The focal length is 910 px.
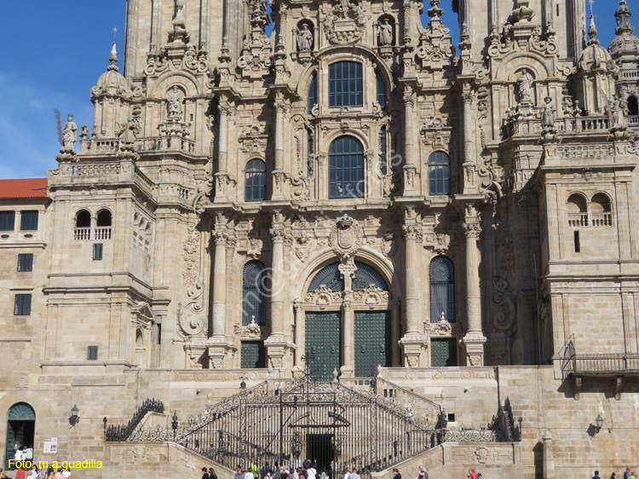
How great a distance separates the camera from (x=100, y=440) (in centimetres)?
3428

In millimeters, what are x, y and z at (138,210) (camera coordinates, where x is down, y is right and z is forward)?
(-1238, -7852, 39406)

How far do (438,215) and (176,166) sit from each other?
12.3 metres

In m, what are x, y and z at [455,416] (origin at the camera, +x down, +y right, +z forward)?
(6.51, 5.00, 33.44)

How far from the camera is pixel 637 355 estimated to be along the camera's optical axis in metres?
33.9

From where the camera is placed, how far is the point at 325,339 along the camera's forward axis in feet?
137

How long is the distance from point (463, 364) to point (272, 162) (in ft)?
42.9

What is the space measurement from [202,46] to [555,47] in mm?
16892

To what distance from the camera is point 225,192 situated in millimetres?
42219

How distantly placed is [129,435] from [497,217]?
61.7 ft

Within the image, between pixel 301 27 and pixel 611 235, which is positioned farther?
pixel 301 27

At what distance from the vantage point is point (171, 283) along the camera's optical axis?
135 ft

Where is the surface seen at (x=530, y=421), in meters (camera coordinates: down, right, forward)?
(6.61, 7.67, 33.03)

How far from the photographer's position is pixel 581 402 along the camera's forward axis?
33.2 meters

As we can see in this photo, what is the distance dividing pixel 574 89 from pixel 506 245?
815 centimetres

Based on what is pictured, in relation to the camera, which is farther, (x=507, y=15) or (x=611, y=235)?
(x=507, y=15)

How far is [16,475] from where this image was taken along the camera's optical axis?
31.7 metres

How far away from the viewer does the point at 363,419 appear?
1218 inches

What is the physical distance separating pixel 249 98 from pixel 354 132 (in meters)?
5.46

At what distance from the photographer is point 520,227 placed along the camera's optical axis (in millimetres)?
39625

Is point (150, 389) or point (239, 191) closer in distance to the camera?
point (150, 389)
